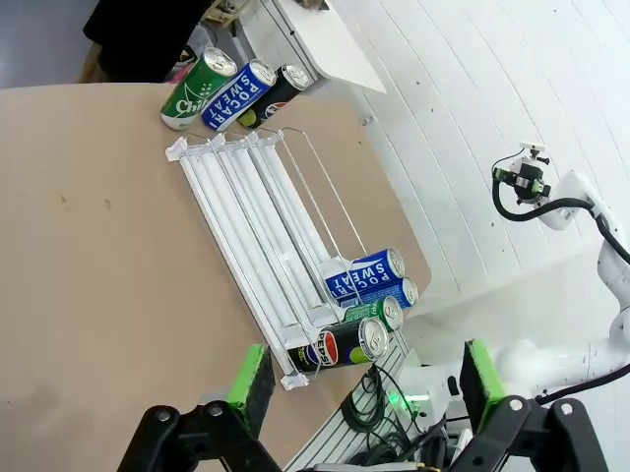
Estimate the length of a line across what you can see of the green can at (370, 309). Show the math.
Actual span ~ 7.2 cm
Edges: (354, 306), (402, 316)
Span in the image = sqrt((402 - 354)**2 + (316 - 306)**2) = 49 px
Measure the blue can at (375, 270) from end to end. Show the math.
Actual span ~ 13.2 cm
Edges: (329, 288), (402, 261)
Span in the image = sqrt((402 - 329)**2 + (288 - 261)**2) = 78 px
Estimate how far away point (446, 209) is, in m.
1.82
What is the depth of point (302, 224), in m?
0.63
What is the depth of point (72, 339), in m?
0.29
